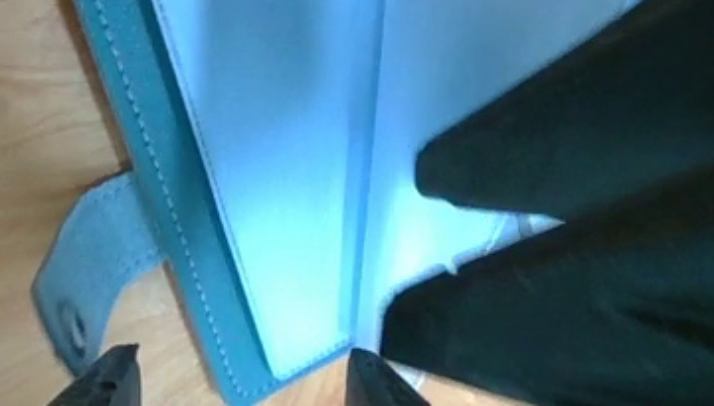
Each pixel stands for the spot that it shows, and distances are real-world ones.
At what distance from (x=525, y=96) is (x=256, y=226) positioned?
60mm

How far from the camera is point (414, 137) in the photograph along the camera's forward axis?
7.16 inches

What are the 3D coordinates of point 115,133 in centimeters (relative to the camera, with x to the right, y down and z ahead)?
(-4.8, -1.4, 16.7)

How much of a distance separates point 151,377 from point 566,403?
94 millimetres

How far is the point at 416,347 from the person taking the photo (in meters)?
0.14

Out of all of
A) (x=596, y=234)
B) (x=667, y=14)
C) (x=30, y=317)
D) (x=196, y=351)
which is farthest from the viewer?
(x=196, y=351)

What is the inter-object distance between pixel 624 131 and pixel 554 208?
0.85 inches

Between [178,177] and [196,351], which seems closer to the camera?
[178,177]

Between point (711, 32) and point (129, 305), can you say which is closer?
point (711, 32)

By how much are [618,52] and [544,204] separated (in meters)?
0.04

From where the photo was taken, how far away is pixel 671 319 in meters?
0.12

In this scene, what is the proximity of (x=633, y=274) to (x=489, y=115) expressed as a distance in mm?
56

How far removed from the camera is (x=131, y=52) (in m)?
0.16

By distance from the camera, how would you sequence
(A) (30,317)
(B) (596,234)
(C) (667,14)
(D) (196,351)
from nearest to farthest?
(B) (596,234)
(C) (667,14)
(A) (30,317)
(D) (196,351)

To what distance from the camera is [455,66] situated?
17.5 centimetres

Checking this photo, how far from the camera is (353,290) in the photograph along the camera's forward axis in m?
0.20

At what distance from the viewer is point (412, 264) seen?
198mm

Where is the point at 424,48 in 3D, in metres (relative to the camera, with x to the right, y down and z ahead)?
(0.013, -0.030, 0.176)

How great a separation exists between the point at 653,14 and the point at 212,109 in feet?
0.26

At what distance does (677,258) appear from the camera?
11.4 cm

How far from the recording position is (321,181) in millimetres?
183

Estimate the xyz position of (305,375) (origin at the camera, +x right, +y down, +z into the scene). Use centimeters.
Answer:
(-1.3, 4.1, 20.3)

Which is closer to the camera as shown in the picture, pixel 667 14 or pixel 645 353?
pixel 645 353
